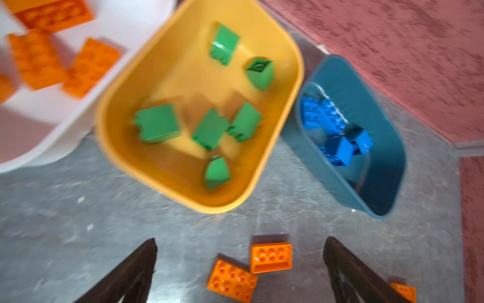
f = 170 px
Q1. Suppose a light puff of air blows the orange lego at (231, 281) slightly toward the camera's left. Do the orange lego at (231, 281) and the underside-up orange brick at (98, 56) end up closer together or further apart?
a: further apart b: closer together
A1. b: closer together

Q2. Suppose a coordinate system puts the underside-up orange brick at (98, 56) at a lower x than the orange lego at (231, 281). Toward which image side, left or right, does x increase?
a: left b: right
A2. b: right

Q3. Which of the orange lego at (231, 281) or the underside-up orange brick at (98, 56) has the larger y coordinate if y increases downward in the image?
a: the orange lego b: the underside-up orange brick
A3. a: the orange lego

Q4. Would the underside-up orange brick at (98, 56) have a bigger row number than the orange lego at (231, 281) in an image array where row 0 is the top?
a: no b: yes
A4. a: no

